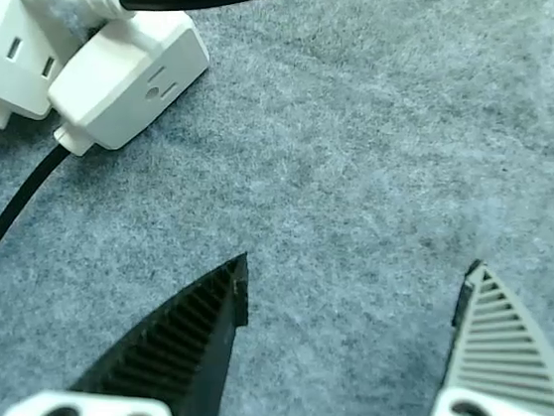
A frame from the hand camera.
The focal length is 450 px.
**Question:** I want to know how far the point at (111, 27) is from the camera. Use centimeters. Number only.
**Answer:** 13.6

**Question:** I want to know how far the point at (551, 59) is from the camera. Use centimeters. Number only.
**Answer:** 15.0

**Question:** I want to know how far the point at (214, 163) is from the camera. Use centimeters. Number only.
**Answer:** 15.3

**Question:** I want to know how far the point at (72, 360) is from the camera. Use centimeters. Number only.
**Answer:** 14.3

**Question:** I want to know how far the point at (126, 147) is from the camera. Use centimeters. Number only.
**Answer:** 15.7

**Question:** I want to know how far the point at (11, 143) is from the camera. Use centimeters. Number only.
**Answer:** 16.1

